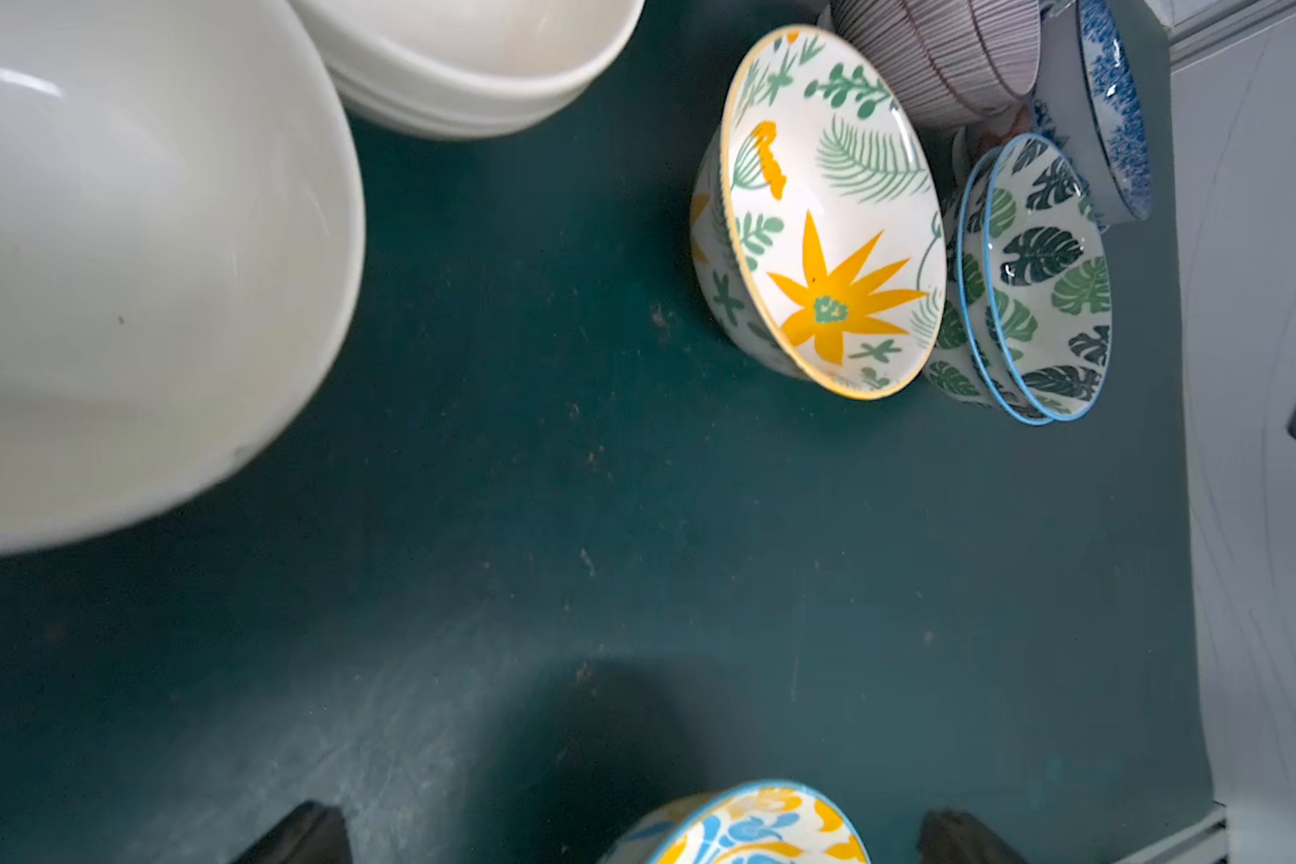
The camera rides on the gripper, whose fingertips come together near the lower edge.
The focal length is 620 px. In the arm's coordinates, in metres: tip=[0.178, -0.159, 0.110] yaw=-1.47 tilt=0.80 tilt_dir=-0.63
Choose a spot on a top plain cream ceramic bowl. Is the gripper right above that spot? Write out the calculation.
Top plain cream ceramic bowl: at (61, 211)
Spot straight below the gripper: (433, 712)
Offset right in the picture: about -0.086 m
Offset up in the picture: about 0.112 m
Picture right, in the arm's axes = (cos(yaw), sin(yaw)) = (cos(-1.47), sin(-1.47)) = (0.101, -0.995)
Picture up, in the arm's axes = (-sin(yaw), cos(yaw)) = (0.995, 0.101)
Move = offset right * picture right + offset up * picture up = -0.086 * (0.101, -0.995) + 0.112 * (0.995, 0.101) = (0.103, 0.097) m
New position = tip + move = (0.178, -0.159) + (0.103, 0.097) = (0.281, -0.062) m
Distance to move = sqrt(0.103^2 + 0.097^2) = 0.141 m
Lined up (within 0.02 m)? 0.141 >= 0.02, so no
